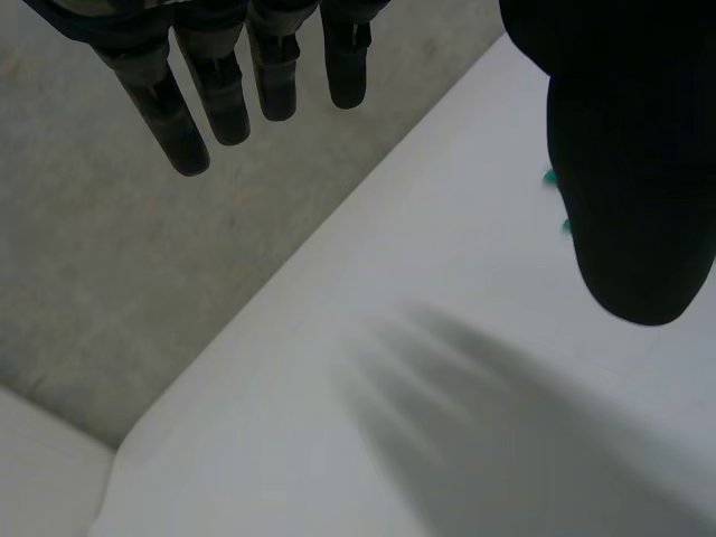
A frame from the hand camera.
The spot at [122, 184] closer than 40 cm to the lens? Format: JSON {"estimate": false}
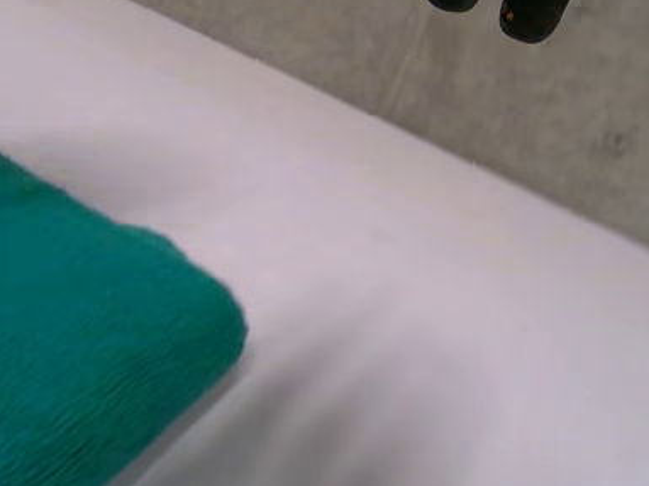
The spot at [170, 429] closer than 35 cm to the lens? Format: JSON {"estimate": true}
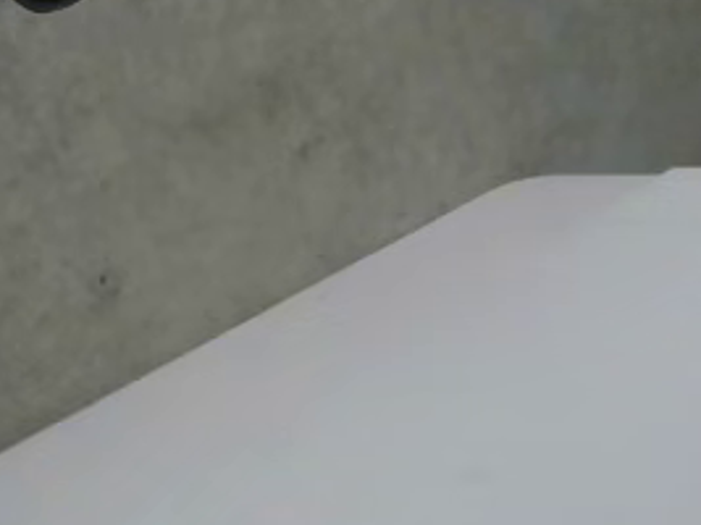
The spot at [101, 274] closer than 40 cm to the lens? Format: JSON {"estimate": false}
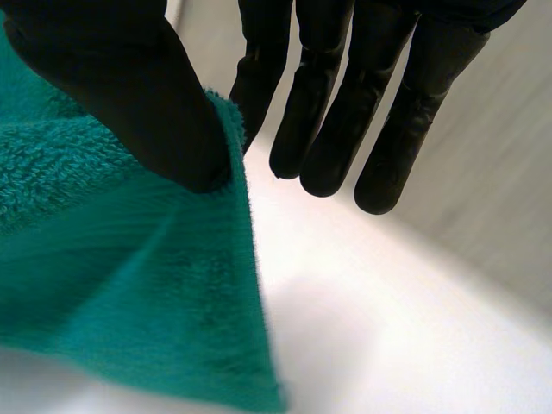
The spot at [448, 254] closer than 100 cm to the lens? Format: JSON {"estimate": true}
